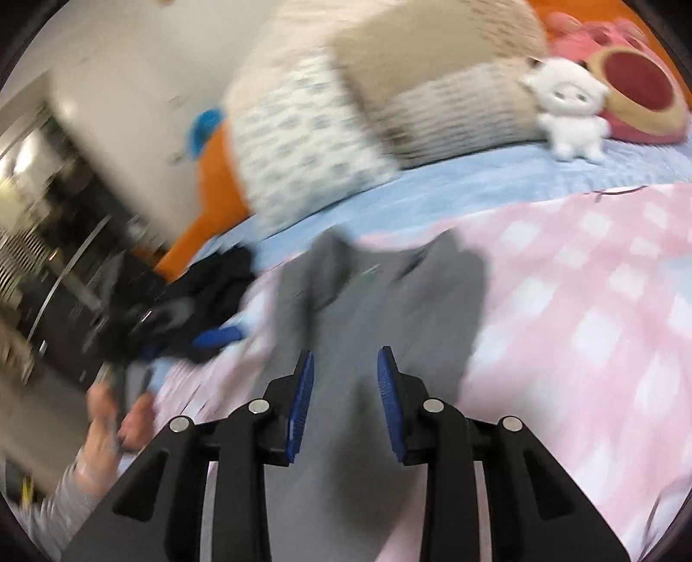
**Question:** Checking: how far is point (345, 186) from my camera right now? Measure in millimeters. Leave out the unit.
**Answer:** 509

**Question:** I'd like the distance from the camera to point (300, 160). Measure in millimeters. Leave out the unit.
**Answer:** 510

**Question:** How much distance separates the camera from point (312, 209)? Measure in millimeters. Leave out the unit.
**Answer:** 567

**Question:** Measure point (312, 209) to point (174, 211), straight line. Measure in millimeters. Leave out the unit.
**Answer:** 1130

